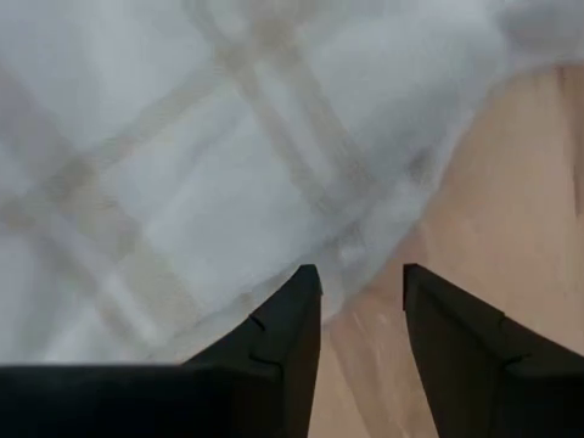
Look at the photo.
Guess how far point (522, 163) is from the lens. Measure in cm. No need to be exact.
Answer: 12 cm
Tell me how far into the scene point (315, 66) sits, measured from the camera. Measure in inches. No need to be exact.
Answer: 4 in
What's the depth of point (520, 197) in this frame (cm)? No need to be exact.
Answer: 12 cm
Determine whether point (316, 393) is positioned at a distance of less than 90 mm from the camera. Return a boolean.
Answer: false
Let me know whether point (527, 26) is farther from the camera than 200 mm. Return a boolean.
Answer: false
